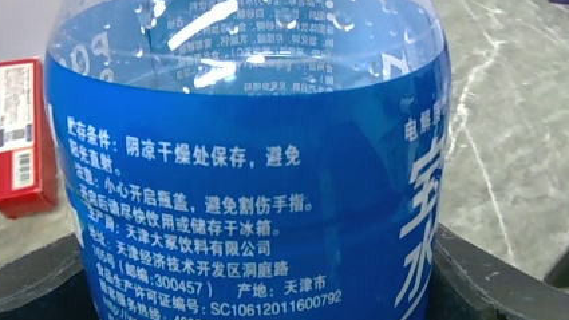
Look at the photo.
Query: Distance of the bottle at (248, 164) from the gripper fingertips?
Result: 9.0 centimeters, roughly.
